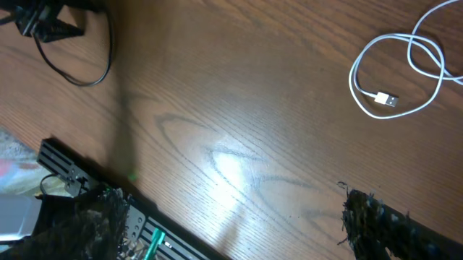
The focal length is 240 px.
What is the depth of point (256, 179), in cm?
39.1
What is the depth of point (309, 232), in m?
0.375
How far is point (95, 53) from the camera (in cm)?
46.1
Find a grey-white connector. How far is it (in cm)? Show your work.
Location: (383, 98)
Opposite edges: (376, 96), (396, 102)
Apparent span = √((396 − 376)² + (102 − 96)²) = 21 px
Real span ≈ 2.7 cm
Distance from the camera = focal length × real span / apparent span = 240 × 2.7 / 21 = 30.9 cm
